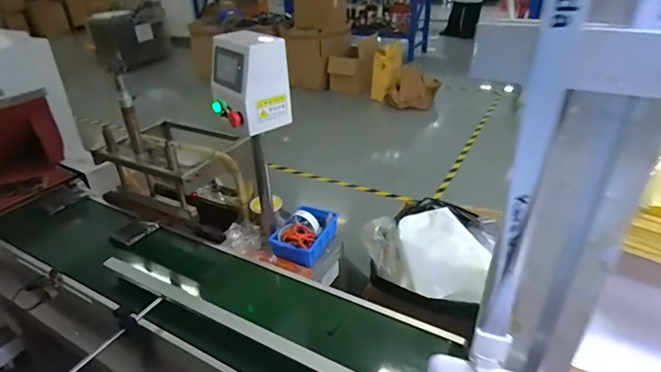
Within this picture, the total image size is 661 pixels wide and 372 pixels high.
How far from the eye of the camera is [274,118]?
988 mm

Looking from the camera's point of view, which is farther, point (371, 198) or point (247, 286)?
point (371, 198)

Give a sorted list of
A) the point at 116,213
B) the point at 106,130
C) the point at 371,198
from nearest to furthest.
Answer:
1. the point at 106,130
2. the point at 116,213
3. the point at 371,198

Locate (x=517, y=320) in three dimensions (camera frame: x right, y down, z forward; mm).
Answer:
(116, 83, 268)

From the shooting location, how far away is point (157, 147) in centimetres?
109.0

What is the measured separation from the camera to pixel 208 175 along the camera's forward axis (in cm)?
109.4

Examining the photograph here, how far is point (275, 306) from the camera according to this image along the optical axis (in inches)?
47.68

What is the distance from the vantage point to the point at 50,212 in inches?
45.91

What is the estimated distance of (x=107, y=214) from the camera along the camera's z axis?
1.257 m

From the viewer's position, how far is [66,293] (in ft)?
3.215

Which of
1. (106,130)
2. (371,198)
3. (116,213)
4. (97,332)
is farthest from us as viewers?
(371,198)

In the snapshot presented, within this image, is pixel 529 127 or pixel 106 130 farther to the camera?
pixel 106 130

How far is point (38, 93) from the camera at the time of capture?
1375 mm

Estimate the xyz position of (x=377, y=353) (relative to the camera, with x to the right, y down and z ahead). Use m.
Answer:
(0.108, 0.390, 0.988)

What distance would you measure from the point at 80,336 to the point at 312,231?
624 mm

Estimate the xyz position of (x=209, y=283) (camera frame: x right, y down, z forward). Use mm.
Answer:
(-318, 257, 1094)

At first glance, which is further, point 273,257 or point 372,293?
point 372,293

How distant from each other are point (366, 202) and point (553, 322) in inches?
93.87

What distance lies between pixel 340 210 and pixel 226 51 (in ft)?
5.791

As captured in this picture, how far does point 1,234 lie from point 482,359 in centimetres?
139.9

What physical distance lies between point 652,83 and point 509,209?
79mm

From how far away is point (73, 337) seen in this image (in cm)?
97.3

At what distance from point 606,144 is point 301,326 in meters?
1.178
